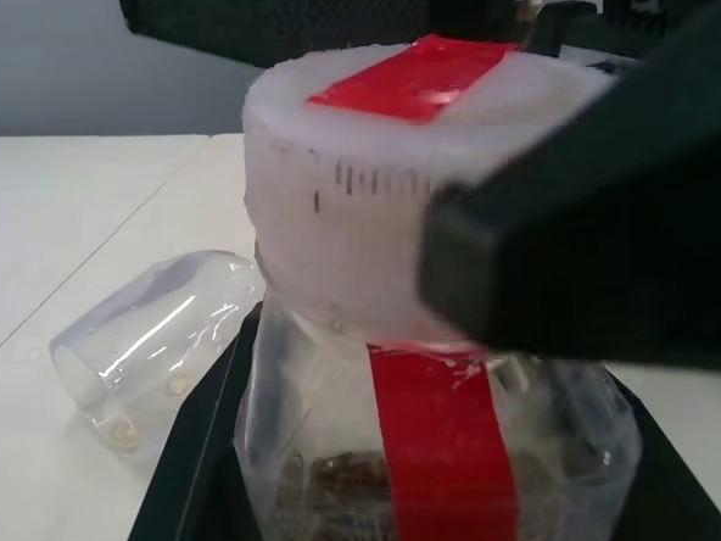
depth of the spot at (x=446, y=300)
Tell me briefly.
Close to 70 mm.
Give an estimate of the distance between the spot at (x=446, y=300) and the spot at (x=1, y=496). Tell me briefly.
My estimate is 215 mm.
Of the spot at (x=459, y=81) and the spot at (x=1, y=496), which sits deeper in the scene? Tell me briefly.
The spot at (x=1, y=496) is further away.
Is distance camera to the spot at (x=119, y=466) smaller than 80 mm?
No.
